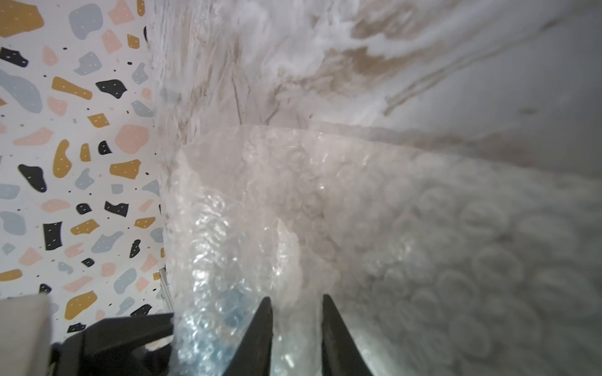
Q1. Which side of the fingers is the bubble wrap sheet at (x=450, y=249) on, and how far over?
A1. 4.8 centimeters to the right

